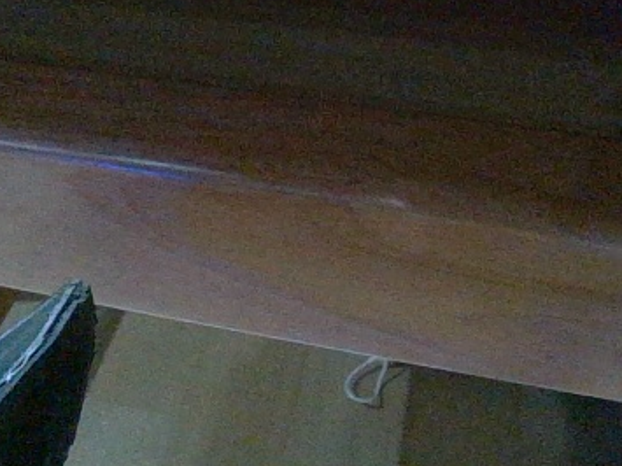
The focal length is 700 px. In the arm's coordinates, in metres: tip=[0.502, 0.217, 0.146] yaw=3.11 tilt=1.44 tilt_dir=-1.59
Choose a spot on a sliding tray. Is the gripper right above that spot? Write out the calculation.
Sliding tray: at (332, 230)
Going straight down, the gripper lands at: (370, 308)
Error right in the picture ≈ -0.005 m
Error up in the picture ≈ 0.012 m
Picture right, in the arm's axes = (cos(yaw), sin(yaw)) = (cos(3.11), sin(3.11)) = (-1.000, 0.032)
Picture up, in the arm's axes = (-sin(yaw), cos(yaw)) = (-0.032, -1.000)
Move = error right × picture right + error up × picture up = -0.005 × (-1.000, 0.032) + 0.012 × (-0.032, -1.000) = (0.005, -0.012) m
Goal = tip + move = (0.502, 0.217) + (0.005, -0.012) = (0.507, 0.205) m
Distance to move = √(0.005² + (-0.012)²) = 0.013 m
Lined up (within 0.02 m)? 0.013 < 0.02, so yes
